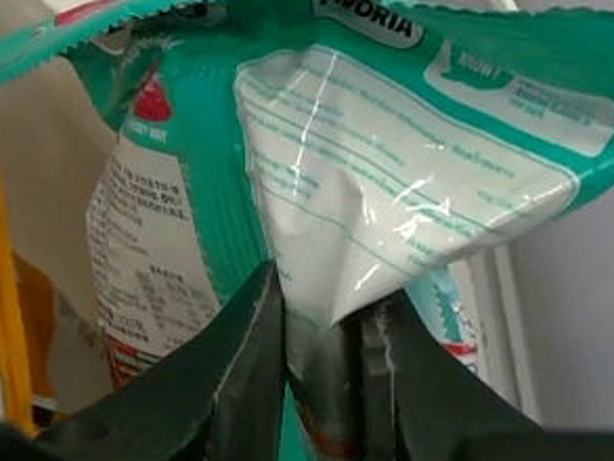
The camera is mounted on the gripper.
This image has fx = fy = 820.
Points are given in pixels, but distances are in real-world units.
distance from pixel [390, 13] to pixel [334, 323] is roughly 5 centimeters
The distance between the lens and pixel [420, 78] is 12 centimeters.
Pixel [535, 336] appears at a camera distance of 54 centimeters.
